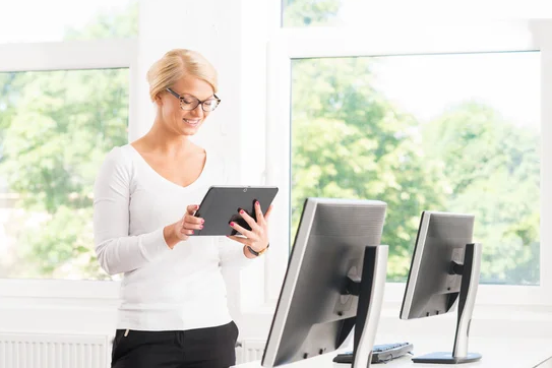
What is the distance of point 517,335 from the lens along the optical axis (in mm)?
3599

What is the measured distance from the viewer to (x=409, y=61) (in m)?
4.01

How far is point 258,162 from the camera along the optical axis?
3997 mm

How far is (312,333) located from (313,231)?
9.1 inches

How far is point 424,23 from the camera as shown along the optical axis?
399cm

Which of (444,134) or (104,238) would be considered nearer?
(104,238)

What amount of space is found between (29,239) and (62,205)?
0.25 m

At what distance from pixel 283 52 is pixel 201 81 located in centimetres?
163

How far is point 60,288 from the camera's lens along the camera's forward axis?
4297 millimetres

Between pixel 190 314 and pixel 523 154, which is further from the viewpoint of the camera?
pixel 523 154

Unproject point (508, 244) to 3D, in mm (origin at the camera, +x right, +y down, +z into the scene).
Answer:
(1042, 271, 3874)

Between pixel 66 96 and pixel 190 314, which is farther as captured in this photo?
pixel 66 96

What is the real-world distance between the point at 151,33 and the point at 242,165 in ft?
2.40

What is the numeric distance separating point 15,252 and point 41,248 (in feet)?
0.48

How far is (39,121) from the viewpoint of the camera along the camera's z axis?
438 centimetres

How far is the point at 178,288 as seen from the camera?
7.79 ft

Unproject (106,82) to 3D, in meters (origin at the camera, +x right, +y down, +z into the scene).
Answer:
(-0.84, -0.50, 4.29)

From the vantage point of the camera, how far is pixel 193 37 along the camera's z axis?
3.85 meters

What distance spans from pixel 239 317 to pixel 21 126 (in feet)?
5.15

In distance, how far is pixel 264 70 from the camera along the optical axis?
4093mm

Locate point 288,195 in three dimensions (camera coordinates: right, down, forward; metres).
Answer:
(0.06, 0.06, 4.10)
